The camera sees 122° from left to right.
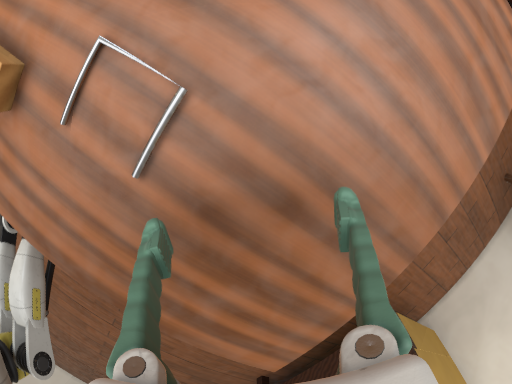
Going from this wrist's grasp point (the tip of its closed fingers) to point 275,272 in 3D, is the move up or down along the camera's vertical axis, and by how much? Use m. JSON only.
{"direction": "down", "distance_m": 0.064}

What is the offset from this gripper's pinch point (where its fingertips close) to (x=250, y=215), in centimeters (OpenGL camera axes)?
(0.0, 0.1, -4.7)

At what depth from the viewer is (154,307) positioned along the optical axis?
0.343 feet

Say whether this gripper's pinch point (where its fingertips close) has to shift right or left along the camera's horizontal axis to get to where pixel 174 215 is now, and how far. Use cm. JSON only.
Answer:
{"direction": "left", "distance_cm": 7.3}

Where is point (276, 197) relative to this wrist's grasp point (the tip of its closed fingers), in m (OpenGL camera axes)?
(0.023, 0.017, -0.041)

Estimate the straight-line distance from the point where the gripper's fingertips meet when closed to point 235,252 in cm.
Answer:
7.4

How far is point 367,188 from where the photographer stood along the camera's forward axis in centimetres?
21.6

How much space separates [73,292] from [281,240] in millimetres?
1842

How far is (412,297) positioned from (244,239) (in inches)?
69.46

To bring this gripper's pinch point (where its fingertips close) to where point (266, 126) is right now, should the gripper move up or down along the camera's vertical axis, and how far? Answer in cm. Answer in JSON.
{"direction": "up", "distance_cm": 7.6}

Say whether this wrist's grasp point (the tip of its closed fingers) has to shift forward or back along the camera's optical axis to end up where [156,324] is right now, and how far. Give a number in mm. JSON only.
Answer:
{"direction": "back", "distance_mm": 78}

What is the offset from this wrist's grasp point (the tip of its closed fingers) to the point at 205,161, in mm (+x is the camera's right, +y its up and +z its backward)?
(-39, 49, -28)

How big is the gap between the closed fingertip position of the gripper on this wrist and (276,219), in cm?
5.5

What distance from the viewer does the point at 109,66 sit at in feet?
0.551

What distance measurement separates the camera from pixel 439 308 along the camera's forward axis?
1.382m

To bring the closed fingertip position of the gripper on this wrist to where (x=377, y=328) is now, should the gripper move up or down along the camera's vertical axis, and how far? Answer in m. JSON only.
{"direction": "down", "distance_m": 0.021}

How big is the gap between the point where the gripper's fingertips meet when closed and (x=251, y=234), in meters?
0.057

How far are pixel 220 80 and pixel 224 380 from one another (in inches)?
91.84

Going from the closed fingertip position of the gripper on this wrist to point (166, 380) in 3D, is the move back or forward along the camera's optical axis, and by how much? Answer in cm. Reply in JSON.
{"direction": "back", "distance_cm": 11.5}

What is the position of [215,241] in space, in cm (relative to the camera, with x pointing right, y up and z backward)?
(-4.0, -4.9, -23.1)
